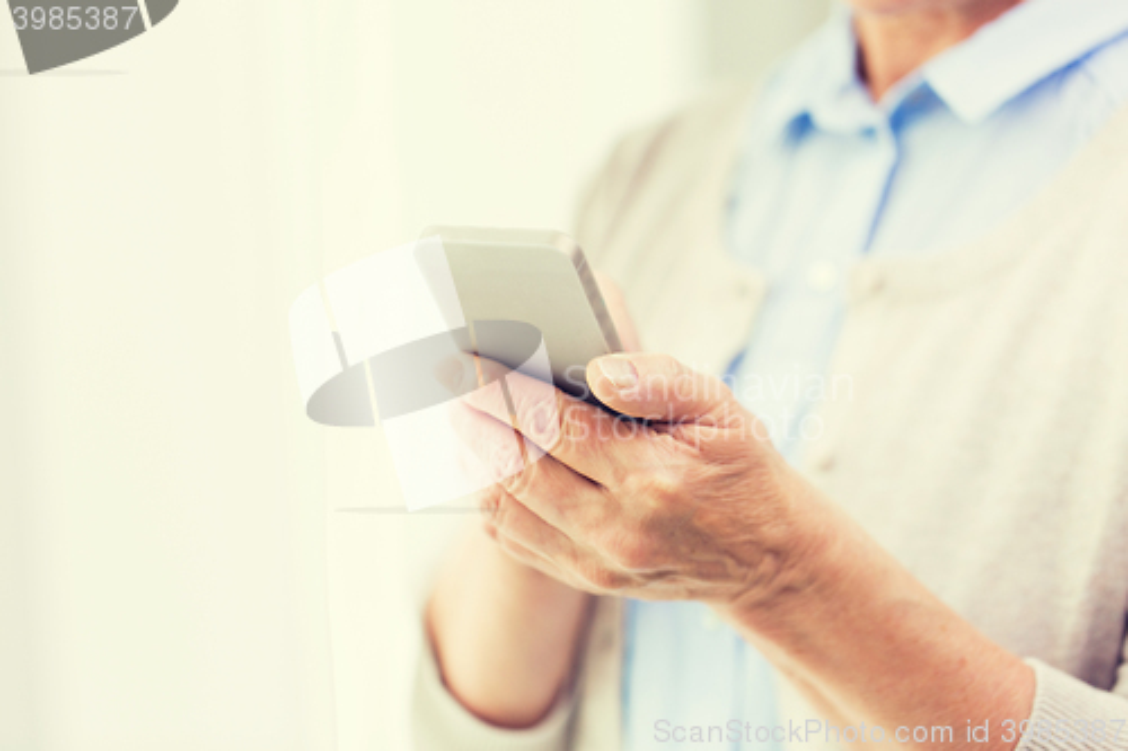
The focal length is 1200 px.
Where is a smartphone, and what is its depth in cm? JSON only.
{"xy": [526, 296], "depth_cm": 46.2}
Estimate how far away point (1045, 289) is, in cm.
62.9
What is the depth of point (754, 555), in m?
0.532
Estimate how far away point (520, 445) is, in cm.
49.0
